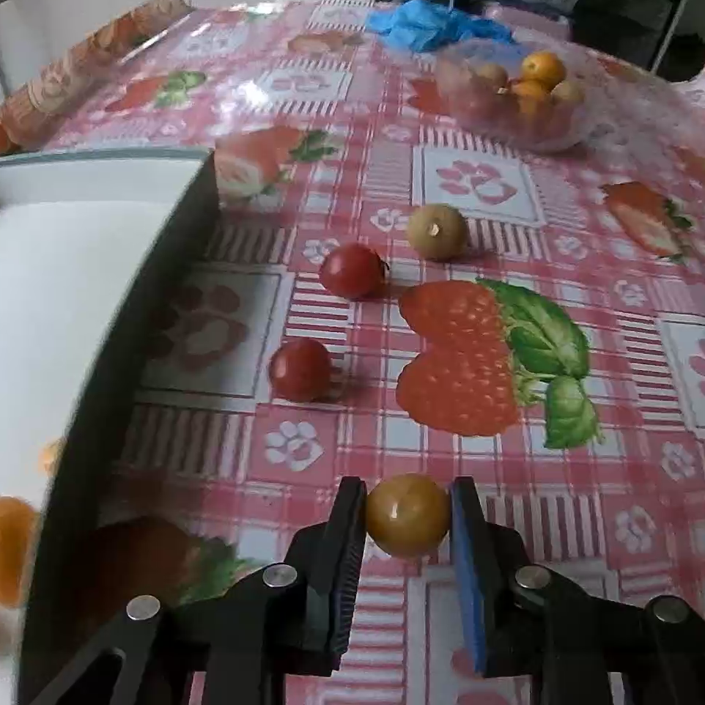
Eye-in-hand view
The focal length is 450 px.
Dragging both straight at the camera, does the blue glove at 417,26 reach it before the round tan fruit at 437,229?
=> no
If a depth map placed the blue glove at the distance where the round tan fruit at 437,229 really is, would the mapped distance for the blue glove be too high or too low?
=> too low
